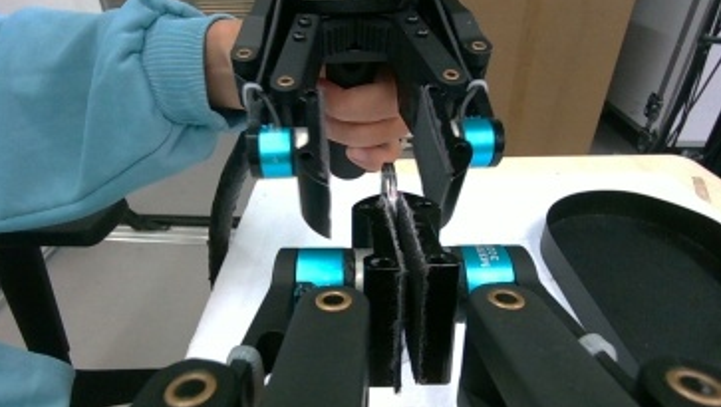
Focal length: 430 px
Input: please estimate depth for the point at column 342, row 2
Report lengths in m.
Output: 0.17 m
Input: Camera-to-point at column 515, row 126 range, in m?
Output: 1.92 m
Input: How far does the point at column 92, row 265 lie from the point of view of this shot, in m?
Output: 1.45 m
Input: In terms of distance to the camera, which is greater: the point at column 72, row 276 or the point at column 610, row 64?
Output: The point at column 610, row 64
Input: What's the z-distance of the point at column 586, row 58 from the camera, in m?
Output: 1.77 m
Input: What's the range from the camera to the point at column 493, row 0, in m?
Output: 1.66 m
